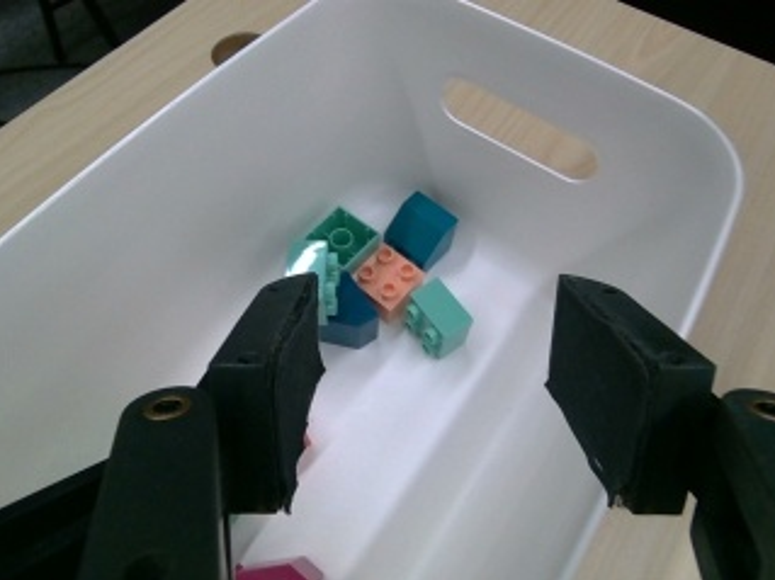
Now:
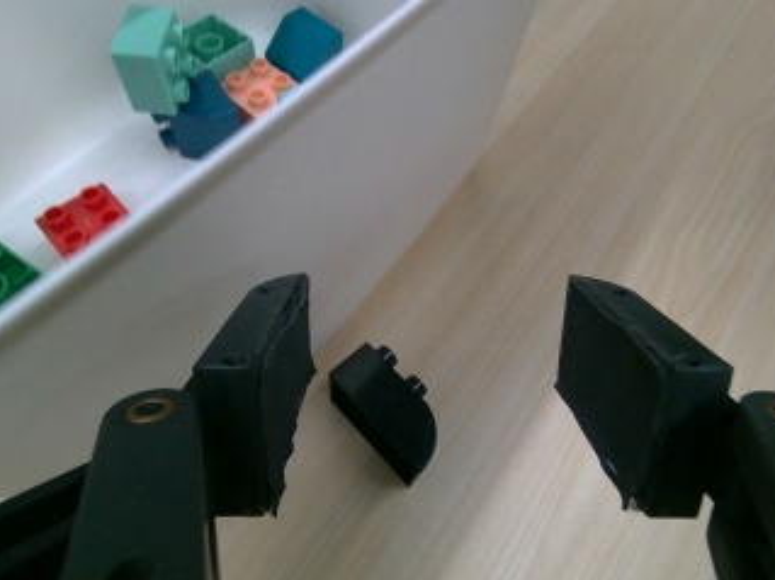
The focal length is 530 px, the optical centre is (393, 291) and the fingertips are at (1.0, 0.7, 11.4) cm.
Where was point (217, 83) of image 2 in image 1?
[351, 279]
